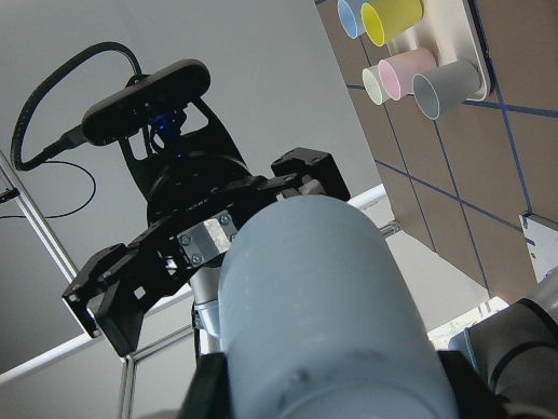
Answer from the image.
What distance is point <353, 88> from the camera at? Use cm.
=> 136.2 cm.
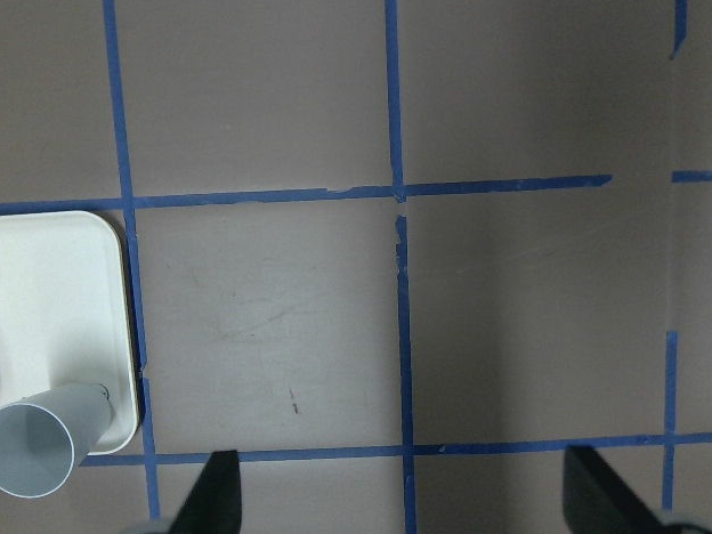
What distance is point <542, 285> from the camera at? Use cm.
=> 47.3 cm.
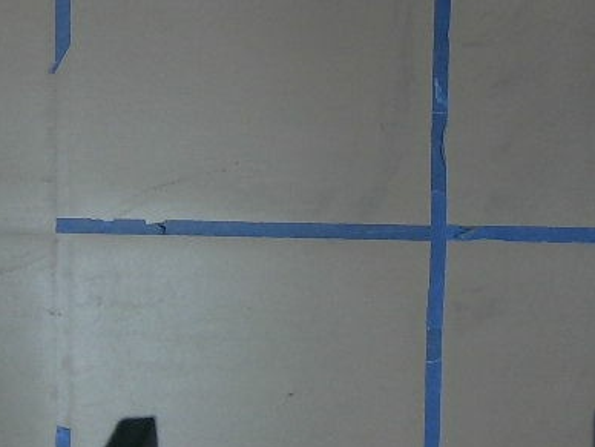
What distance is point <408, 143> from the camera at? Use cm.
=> 45.3 cm.
